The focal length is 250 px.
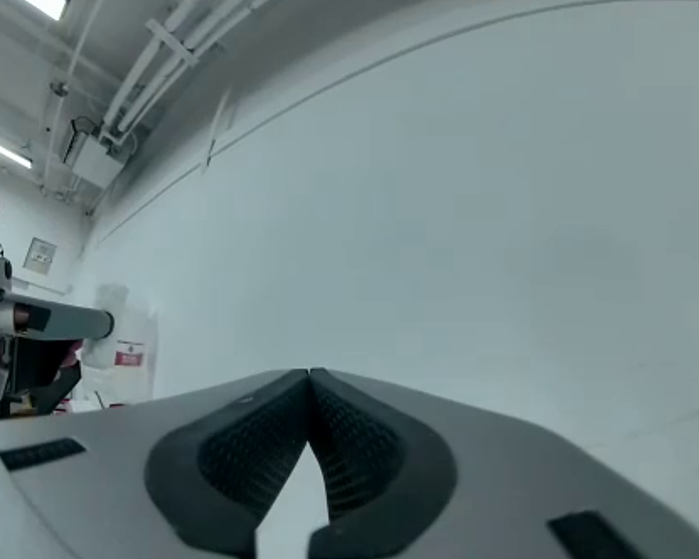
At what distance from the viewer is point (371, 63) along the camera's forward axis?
77.3 cm

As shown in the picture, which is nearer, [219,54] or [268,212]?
[268,212]

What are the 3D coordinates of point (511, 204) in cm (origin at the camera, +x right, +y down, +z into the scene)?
(32.8, -14.0, 46.3)

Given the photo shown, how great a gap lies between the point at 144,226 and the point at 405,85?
1924 millimetres

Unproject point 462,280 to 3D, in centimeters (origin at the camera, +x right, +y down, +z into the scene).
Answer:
(21.7, 0.5, 48.1)

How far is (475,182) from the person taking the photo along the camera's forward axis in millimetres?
508

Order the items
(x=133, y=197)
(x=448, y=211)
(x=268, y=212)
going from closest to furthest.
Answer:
1. (x=448, y=211)
2. (x=268, y=212)
3. (x=133, y=197)

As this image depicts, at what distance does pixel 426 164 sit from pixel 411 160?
0.043 metres

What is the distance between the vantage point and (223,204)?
3.208 feet

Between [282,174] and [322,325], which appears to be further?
[282,174]

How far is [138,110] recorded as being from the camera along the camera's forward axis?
1.421 m

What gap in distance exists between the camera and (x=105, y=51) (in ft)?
4.360

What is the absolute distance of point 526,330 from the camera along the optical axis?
40.6cm

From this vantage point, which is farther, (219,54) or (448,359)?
(219,54)

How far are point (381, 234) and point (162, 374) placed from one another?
1.023 metres

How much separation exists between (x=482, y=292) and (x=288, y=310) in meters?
0.453

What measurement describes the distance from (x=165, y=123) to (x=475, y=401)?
11.963 feet

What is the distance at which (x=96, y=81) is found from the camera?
1.544m

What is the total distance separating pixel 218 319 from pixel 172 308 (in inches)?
14.49

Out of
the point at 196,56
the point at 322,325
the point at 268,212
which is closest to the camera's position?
the point at 322,325

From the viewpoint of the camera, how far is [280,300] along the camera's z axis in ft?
2.228

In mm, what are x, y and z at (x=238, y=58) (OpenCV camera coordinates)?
(-975, -2027, 1664)

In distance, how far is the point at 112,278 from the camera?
163.1cm
